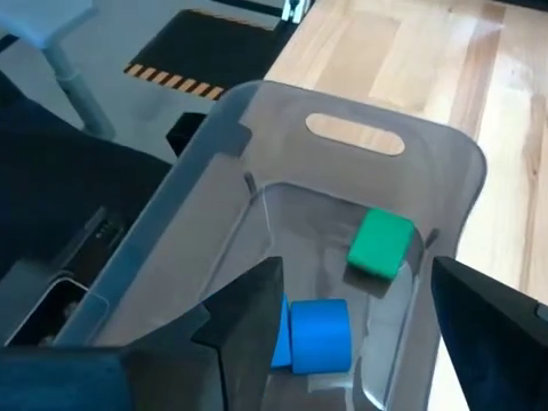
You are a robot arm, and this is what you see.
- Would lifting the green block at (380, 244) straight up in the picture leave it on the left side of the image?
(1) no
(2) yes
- (1) no
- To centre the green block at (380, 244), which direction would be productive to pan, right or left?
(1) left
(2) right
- (2) right
